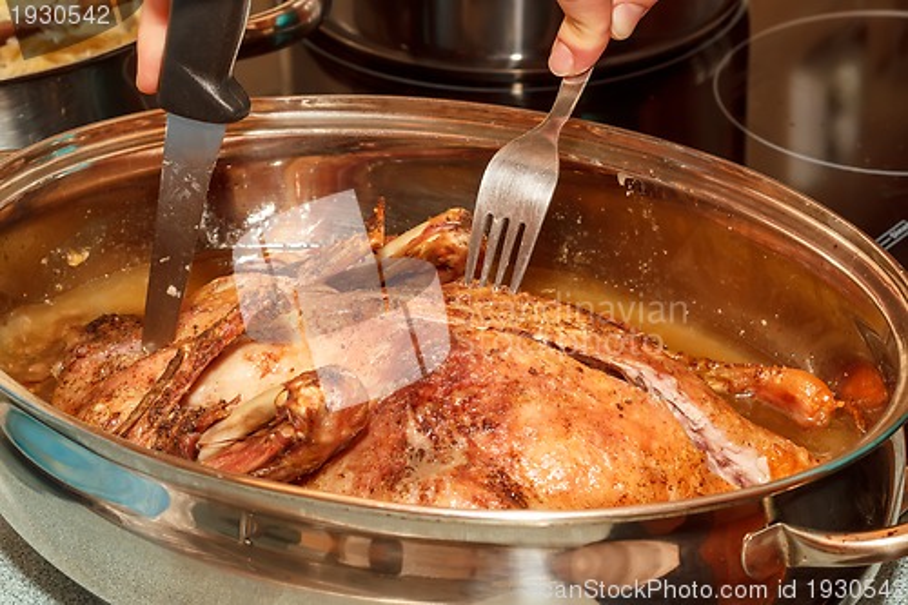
Is the fork tine seen at (474, 244) in excess of 0.5 metres from the lens? Answer: yes
Measure the straight-line distance from the metal fork handle seen at (563, 102) to the knife blade seen at (178, 220). A rough figure will do. Answer: approximately 0.18 metres
Who is nearer to the camera, point (193, 91) or point (356, 104)? Answer: point (193, 91)
distance camera the knife blade seen at (178, 220)
A rough figure will do. Answer: approximately 0.90 metres
Estimate how far from the lens the metal fork handle seen at (563, 102) is. A rough figure will do. Answer: approximately 0.95 metres
Would point (322, 511) be more than 1 metre from the camera in this shot? Answer: no
